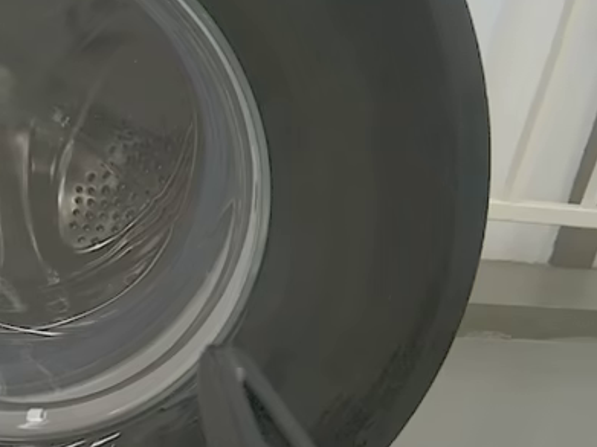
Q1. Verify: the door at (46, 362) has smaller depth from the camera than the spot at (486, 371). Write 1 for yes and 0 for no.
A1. 1

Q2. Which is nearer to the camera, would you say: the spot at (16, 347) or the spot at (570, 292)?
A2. the spot at (16, 347)

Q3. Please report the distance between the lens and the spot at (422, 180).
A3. about 374 millimeters

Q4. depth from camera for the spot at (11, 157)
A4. about 440 millimeters

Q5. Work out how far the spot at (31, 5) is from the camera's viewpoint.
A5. about 396 millimeters

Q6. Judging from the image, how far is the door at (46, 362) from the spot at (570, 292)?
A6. about 1484 millimeters

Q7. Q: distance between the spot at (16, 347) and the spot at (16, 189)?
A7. about 107 millimeters

